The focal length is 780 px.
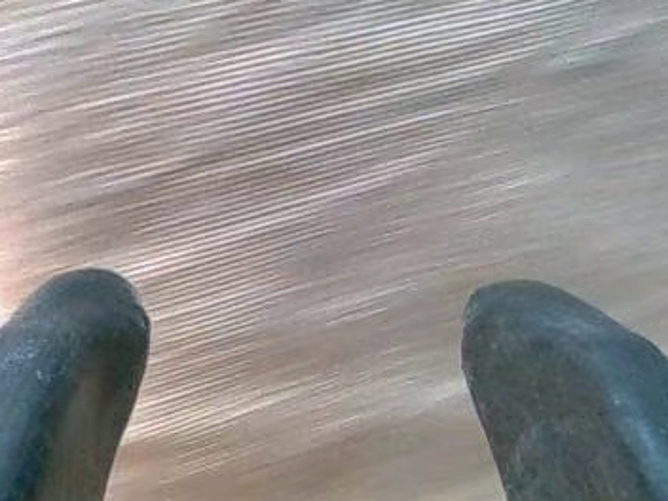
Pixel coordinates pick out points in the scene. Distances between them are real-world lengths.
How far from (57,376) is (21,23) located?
8.1 centimetres

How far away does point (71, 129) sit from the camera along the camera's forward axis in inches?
5.20

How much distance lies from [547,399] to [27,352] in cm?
5.1

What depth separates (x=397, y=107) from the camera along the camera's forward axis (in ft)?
0.506

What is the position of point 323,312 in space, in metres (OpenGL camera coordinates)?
(-0.003, -0.013, -0.163)

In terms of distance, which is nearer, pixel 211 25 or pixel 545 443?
pixel 545 443

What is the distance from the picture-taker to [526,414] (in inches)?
3.41

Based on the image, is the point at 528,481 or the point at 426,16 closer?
the point at 528,481

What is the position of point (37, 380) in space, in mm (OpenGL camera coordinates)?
(-26, -11, -66)

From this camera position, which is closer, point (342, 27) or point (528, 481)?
point (528, 481)

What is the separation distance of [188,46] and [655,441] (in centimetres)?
10.0

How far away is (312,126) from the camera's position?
0.148 metres

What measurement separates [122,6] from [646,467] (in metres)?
0.106

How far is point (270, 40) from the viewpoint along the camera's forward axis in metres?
0.139

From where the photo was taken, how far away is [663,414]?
6.8 centimetres

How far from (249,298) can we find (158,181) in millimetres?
31

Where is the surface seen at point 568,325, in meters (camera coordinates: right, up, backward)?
(0.024, -0.008, -0.082)

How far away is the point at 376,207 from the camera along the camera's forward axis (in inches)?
6.31

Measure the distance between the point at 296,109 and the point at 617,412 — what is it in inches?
3.60

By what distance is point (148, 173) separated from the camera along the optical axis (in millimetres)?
139

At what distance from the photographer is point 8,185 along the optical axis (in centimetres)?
13.2
